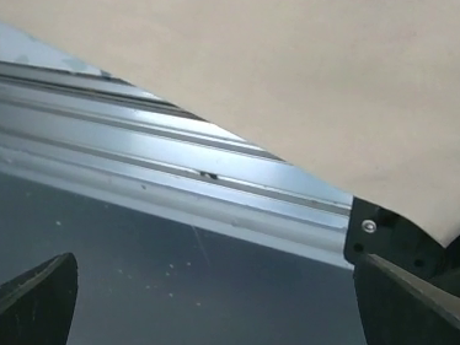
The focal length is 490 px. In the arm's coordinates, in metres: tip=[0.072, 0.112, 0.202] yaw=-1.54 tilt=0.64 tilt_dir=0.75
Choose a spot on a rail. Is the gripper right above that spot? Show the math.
Rail: pixel (126, 151)
Where the gripper would land: (352, 128)
Error right in the picture ≈ -0.179 m
Error up in the picture ≈ -0.039 m
Picture right, in the arm's axes = (cos(yaw), sin(yaw)) = (cos(-1.54), sin(-1.54)) = (0.031, -1.000)
Picture up, in the arm's axes = (-sin(yaw), cos(yaw)) = (1.000, 0.031)
Move = error right × picture right + error up × picture up = -0.179 × (0.031, -1.000) + (-0.039) × (1.000, 0.031) = (-0.045, 0.178) m
New position = tip + move = (0.072, 0.112) + (-0.045, 0.178) = (0.027, 0.290) m
Length of the move = √((-0.045)² + 0.178²) = 0.184 m
Lined up (within 0.02 m)? 0.184 ≥ 0.02, so no
